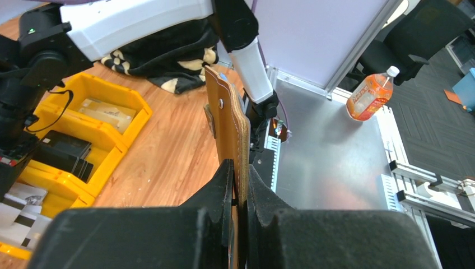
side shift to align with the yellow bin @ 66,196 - 0.321 m left
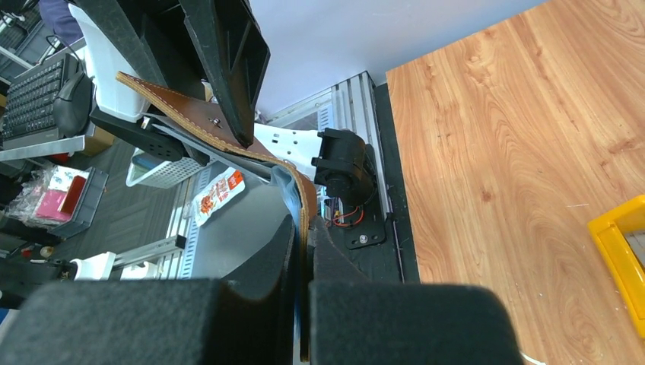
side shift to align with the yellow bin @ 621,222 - 0.326 m right
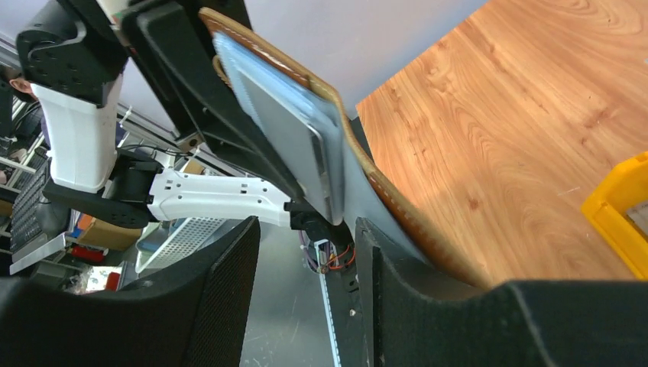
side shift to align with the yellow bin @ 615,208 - 0.288 m right
